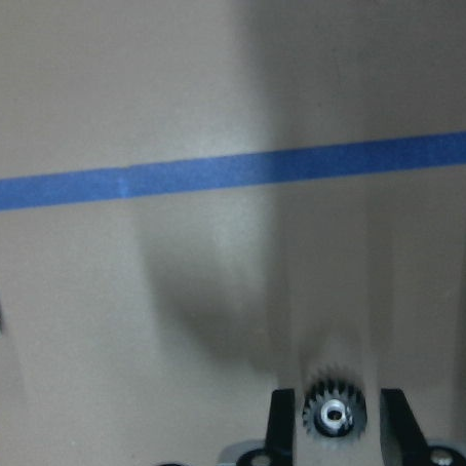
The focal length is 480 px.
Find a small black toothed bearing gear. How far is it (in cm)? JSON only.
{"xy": [335, 404], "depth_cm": 16.2}
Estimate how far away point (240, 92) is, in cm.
14.4
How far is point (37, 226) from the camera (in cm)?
15.3
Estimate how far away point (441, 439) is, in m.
0.173
